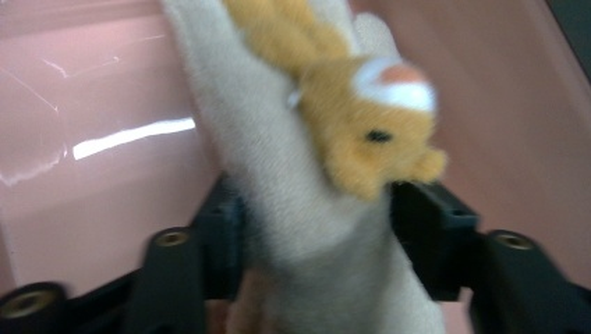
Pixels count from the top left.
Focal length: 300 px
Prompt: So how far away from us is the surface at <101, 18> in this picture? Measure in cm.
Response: 13.3

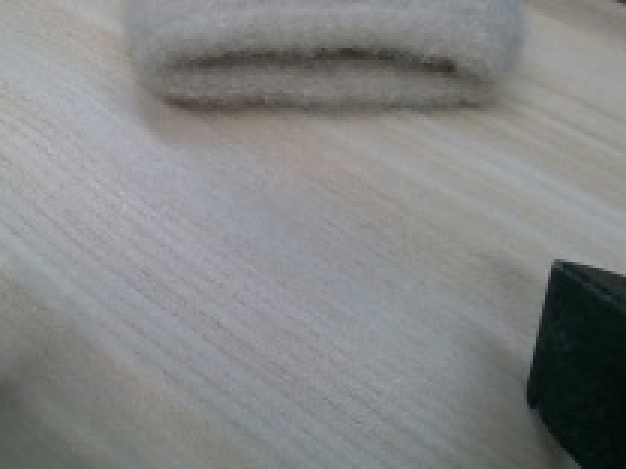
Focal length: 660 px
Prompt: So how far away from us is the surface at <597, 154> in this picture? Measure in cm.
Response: 13.4

